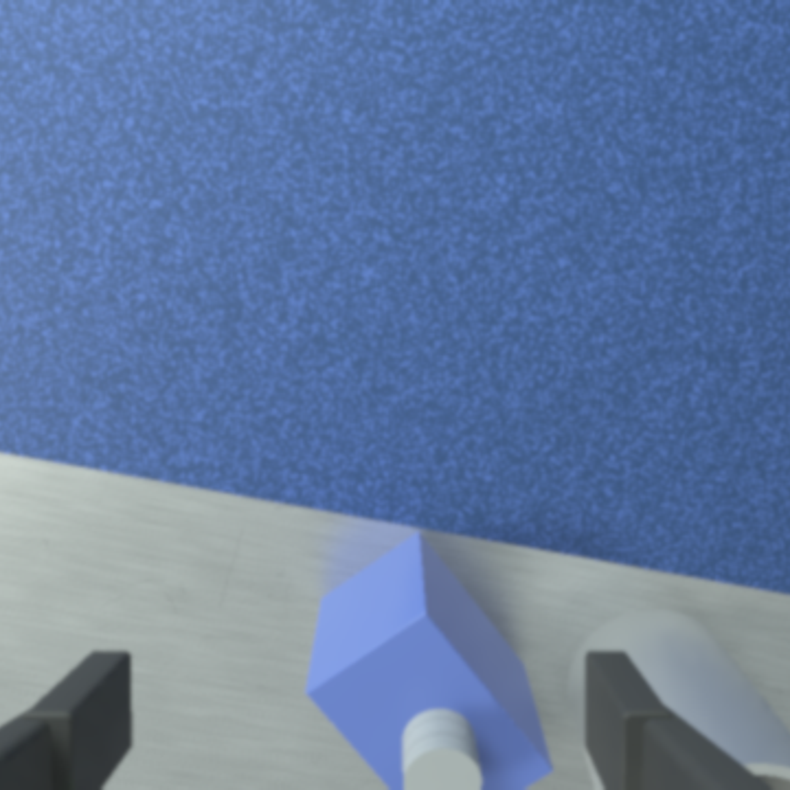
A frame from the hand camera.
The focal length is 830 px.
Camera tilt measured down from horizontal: 76 deg
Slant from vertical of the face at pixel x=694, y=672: 1 deg
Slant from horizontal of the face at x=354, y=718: 0 deg
